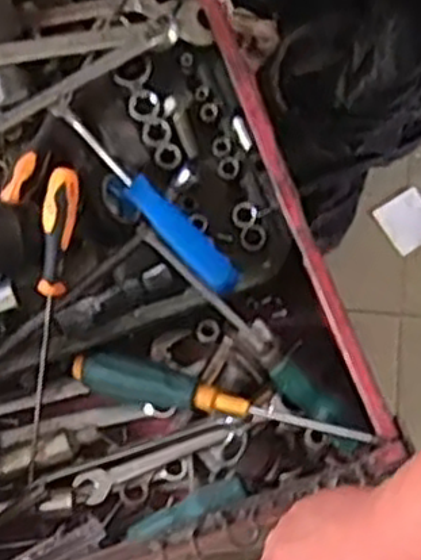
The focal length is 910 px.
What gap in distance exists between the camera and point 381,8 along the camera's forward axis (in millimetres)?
1484

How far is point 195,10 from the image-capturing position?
28.14 inches

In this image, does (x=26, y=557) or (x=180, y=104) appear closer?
(x=26, y=557)

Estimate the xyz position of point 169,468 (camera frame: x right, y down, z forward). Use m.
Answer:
(-0.030, 0.140, 0.666)

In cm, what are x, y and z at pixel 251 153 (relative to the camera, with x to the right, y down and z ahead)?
(3.0, -9.2, 69.0)

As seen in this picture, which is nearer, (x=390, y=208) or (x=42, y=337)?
(x=42, y=337)

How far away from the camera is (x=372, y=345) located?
4.960 feet

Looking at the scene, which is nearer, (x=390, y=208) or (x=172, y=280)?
(x=172, y=280)

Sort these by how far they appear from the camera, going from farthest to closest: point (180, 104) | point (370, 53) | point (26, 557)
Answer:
point (370, 53), point (180, 104), point (26, 557)

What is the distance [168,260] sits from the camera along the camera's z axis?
0.65 m

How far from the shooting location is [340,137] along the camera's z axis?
4.904 feet

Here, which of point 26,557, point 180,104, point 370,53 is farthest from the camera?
point 370,53

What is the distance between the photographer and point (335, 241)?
151.1 cm

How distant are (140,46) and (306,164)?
839mm

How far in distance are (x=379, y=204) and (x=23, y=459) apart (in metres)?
1.02

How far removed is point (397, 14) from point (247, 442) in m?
1.04

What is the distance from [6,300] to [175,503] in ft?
0.63

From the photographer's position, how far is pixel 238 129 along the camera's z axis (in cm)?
68.8

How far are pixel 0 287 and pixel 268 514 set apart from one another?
0.25 m

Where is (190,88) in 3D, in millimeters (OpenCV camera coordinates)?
(-16, -147, 726)

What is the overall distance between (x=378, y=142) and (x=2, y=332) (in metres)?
0.98

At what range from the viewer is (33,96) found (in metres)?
0.69

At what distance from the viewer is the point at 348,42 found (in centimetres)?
149.4
